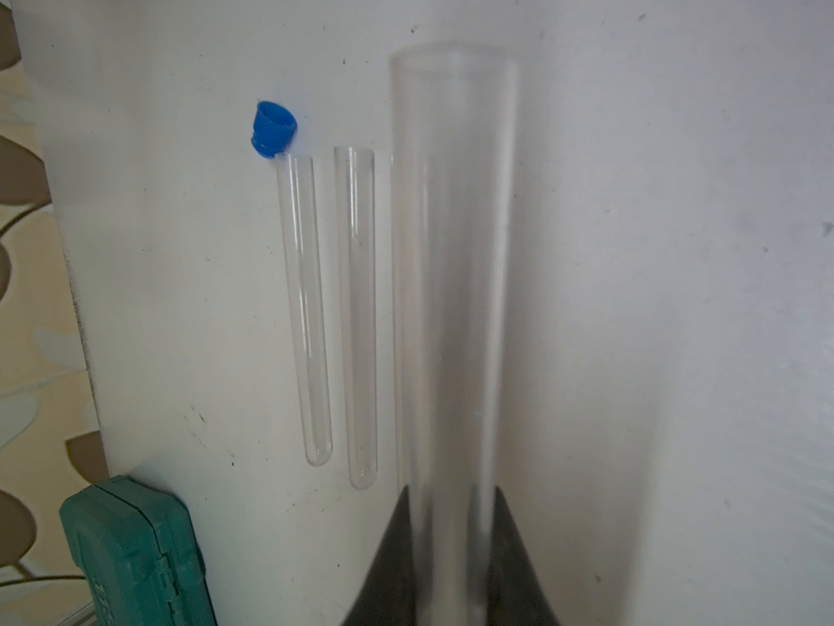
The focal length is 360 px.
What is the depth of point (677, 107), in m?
0.093
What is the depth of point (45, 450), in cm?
42.8
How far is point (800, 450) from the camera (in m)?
0.093
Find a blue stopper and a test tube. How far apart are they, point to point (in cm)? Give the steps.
Blue stopper: pixel (274, 129), depth ≈ 16.3 cm
Test tube: pixel (292, 165), depth ≈ 17.5 cm
Gap in the image plane ≈ 1.1 cm
Depth gap = 17.5 − 16.3 = 1.2 cm
Total distance = √(gap in the image plane² + depth gap²) = √(1.1² + 1.2²) = 1.6 cm
